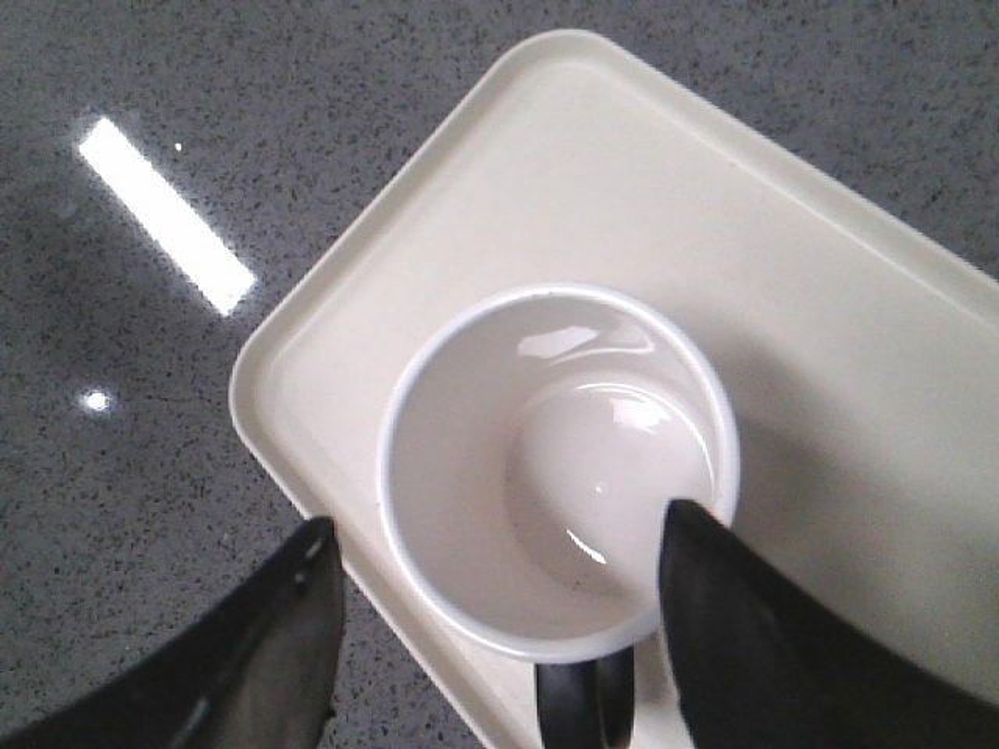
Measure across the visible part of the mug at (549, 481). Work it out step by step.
True size ≈ 9.5 cm
Endpoints: (476, 640), (635, 299)
Apparent size = √((635 − 476)² + (640 − 299)²) = 376 px
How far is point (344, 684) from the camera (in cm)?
28.9
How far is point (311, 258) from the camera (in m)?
0.35
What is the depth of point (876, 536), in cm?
24.6
